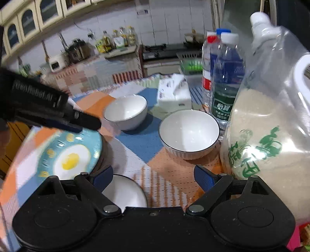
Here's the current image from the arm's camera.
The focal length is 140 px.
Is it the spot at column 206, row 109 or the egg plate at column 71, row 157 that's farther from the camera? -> spot at column 206, row 109
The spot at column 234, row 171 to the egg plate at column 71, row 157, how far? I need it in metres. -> 0.343
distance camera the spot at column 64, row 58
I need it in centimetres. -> 127.5
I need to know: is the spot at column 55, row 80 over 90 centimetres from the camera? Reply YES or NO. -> YES
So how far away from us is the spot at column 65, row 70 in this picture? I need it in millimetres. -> 1240
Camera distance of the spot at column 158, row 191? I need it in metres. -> 0.251
